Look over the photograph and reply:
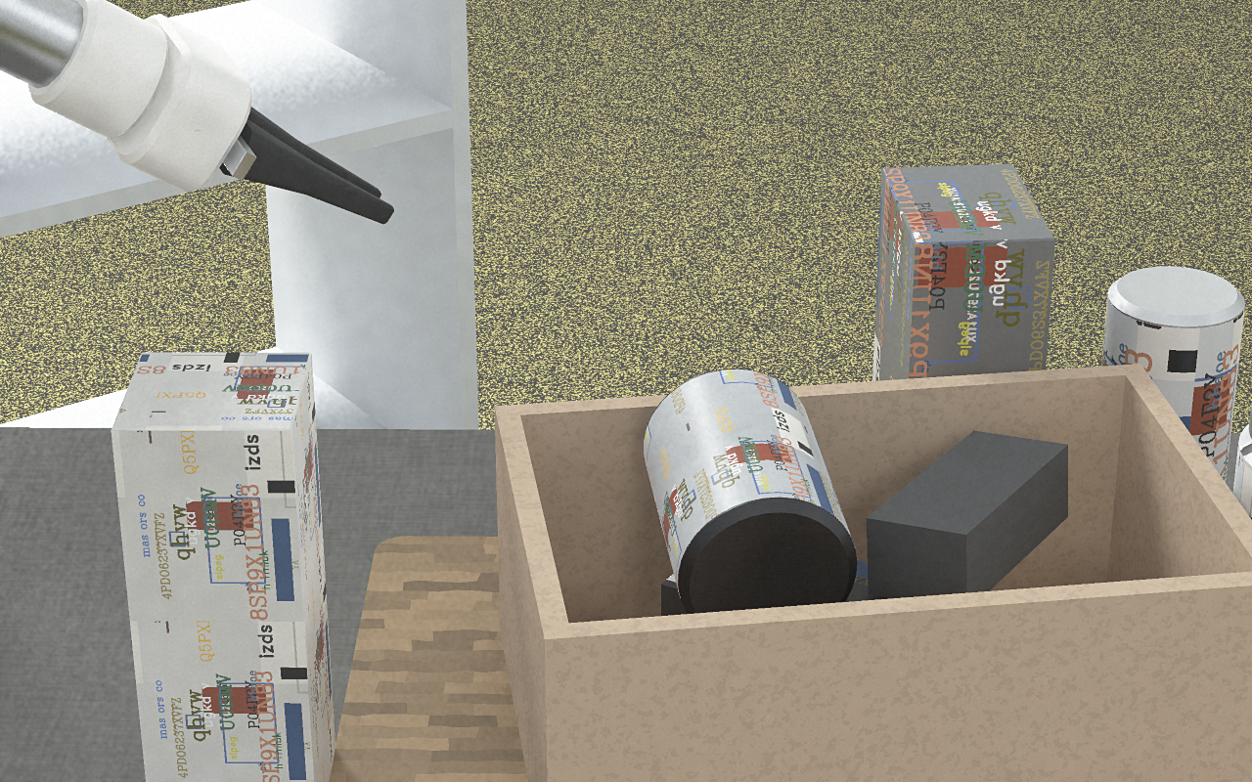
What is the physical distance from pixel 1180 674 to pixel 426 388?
1145 millimetres

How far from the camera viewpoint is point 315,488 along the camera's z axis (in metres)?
1.108

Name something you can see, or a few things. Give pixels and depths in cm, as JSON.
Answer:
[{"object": "can", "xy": [745, 497], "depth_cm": 108.3}]

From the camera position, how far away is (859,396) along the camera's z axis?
4.013 ft

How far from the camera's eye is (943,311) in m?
1.265

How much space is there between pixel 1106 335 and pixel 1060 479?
151mm

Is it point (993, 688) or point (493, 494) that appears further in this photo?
point (493, 494)

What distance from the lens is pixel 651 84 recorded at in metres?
3.933

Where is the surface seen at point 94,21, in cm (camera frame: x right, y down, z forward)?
(-22.1, -15.4, 112.5)

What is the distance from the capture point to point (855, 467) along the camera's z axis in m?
1.240

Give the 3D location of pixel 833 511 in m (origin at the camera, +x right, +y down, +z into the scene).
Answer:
(0.084, 0.049, 1.093)

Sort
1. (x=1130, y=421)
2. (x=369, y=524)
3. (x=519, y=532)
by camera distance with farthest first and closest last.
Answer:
(x=369, y=524), (x=1130, y=421), (x=519, y=532)

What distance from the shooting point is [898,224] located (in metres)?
1.291

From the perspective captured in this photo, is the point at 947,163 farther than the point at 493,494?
Yes

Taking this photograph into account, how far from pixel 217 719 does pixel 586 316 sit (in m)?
2.140

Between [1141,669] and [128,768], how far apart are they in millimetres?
434

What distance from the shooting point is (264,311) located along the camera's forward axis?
323.3cm

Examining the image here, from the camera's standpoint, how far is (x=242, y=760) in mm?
1102
